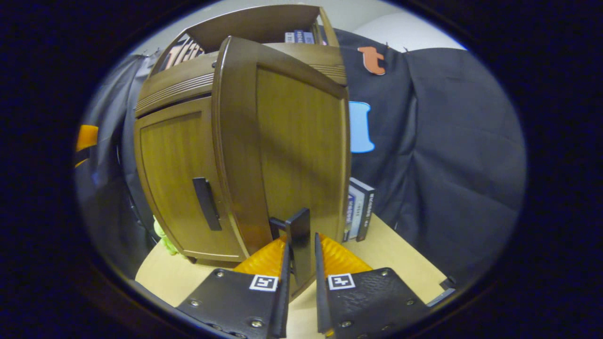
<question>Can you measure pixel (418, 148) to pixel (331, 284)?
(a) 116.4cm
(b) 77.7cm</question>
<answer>(b) 77.7cm</answer>
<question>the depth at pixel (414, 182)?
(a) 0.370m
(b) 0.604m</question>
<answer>(b) 0.604m</answer>
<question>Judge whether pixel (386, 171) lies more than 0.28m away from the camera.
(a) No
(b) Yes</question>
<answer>(b) Yes</answer>
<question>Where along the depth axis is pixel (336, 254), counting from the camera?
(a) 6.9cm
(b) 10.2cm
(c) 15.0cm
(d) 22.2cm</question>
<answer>(b) 10.2cm</answer>
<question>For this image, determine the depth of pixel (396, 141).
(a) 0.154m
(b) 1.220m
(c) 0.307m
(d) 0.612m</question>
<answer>(d) 0.612m</answer>
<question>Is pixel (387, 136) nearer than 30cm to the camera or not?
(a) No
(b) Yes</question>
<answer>(a) No</answer>
